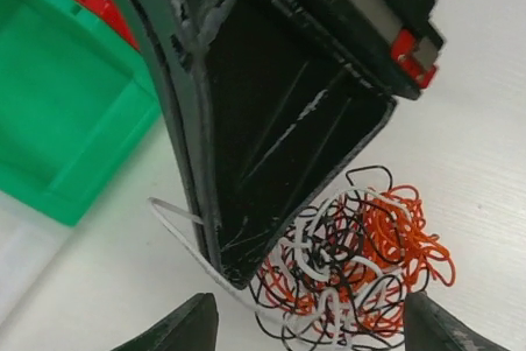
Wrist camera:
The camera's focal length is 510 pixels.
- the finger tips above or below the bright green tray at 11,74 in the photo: below
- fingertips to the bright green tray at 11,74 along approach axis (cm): 26.9
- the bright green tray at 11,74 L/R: left
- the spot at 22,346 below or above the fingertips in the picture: below
